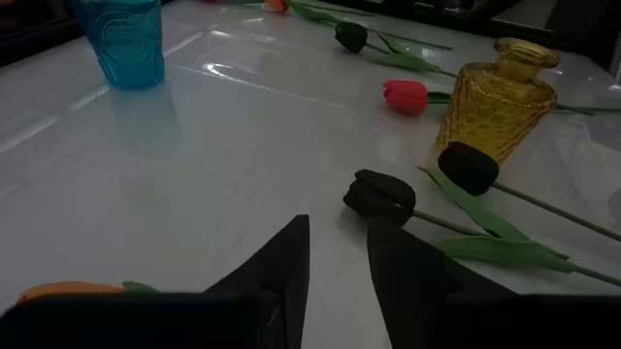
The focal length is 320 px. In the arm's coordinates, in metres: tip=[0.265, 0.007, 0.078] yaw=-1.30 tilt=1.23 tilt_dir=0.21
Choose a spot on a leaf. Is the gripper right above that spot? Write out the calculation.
Leaf: pixel (497, 251)
Where the gripper would land: (307, 336)
Error right in the picture ≈ 0.123 m
Error up in the picture ≈ 0.053 m
Picture right, in the arm's axes = (cos(yaw), sin(yaw)) = (cos(-1.30), sin(-1.30)) = (0.267, -0.964)
Picture up, in the arm's axes = (-sin(yaw), cos(yaw)) = (0.964, 0.267)
Move = error right × picture right + error up × picture up = 0.123 × (0.267, -0.964) + 0.053 × (0.964, 0.267) = (0.084, -0.104) m
New position = tip + move = (0.265, 0.007) + (0.084, -0.104) = (0.349, -0.097) m
Distance to move = √(0.084² + (-0.104)²) = 0.134 m
Lined up (within 0.02 m)? 0.134 ≥ 0.02, so no
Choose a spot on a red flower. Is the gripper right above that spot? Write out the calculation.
Red flower: pixel (404, 92)
Where the gripper would land: (307, 336)
Error right in the picture ≈ 0.093 m
Error up in the picture ≈ 0.235 m
Picture right, in the arm's axes = (cos(yaw), sin(yaw)) = (cos(-1.30), sin(-1.30)) = (0.267, -0.964)
Picture up, in the arm's axes = (-sin(yaw), cos(yaw)) = (0.964, 0.267)
Move = error right × picture right + error up × picture up = 0.093 × (0.267, -0.964) + 0.235 × (0.964, 0.267) = (0.251, -0.027) m
New position = tip + move = (0.265, 0.007) + (0.251, -0.027) = (0.516, -0.020) m
Distance to move = √(0.251² + (-0.027)²) = 0.252 m
Lined up (within 0.02 m)? 0.252 ≥ 0.02, so no
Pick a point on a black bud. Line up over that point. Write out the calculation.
Black bud: pixel (469, 168)
Where the gripper would land: (307, 336)
Error right in the picture ≈ 0.115 m
Error up in the picture ≈ 0.110 m
Picture right, in the arm's axes = (cos(yaw), sin(yaw)) = (cos(-1.30), sin(-1.30)) = (0.267, -0.964)
Picture up, in the arm's axes = (-sin(yaw), cos(yaw)) = (0.964, 0.267)
Move = error right × picture right + error up × picture up = 0.115 × (0.267, -0.964) + 0.110 × (0.964, 0.267) = (0.137, -0.081) m
New position = tip + move = (0.265, 0.007) + (0.137, -0.081) = (0.402, -0.074) m
Distance to move = √(0.137² + (-0.081)²) = 0.159 m
Lined up before moving (within 0.02 m)? 0.159 ≥ 0.02, so no
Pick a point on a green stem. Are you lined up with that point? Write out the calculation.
Green stem: pixel (511, 192)
Where the gripper would land: (307, 336)
Error right in the picture ≈ 0.161 m
Error up in the picture ≈ 0.111 m
Picture right, in the arm's axes = (cos(yaw), sin(yaw)) = (cos(-1.30), sin(-1.30)) = (0.267, -0.964)
Picture up, in the arm's axes = (-sin(yaw), cos(yaw)) = (0.964, 0.267)
Move = error right × picture right + error up × picture up = 0.161 × (0.267, -0.964) + 0.111 × (0.964, 0.267) = (0.150, -0.126) m
New position = tip + move = (0.265, 0.007) + (0.150, -0.126) = (0.415, -0.119) m
Distance to move = √(0.150² + (-0.126)²) = 0.196 m
Lined up (within 0.02 m)? 0.196 ≥ 0.02, so no
